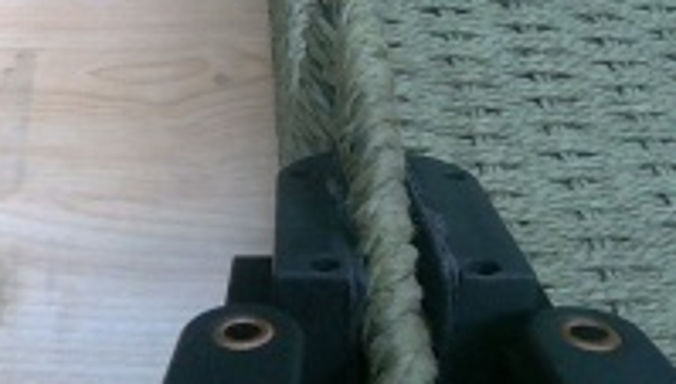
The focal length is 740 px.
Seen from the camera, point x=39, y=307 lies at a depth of 185mm.
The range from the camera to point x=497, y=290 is 79mm.
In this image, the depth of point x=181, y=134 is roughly 219mm.
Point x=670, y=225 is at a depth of 204mm.
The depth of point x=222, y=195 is 209mm.
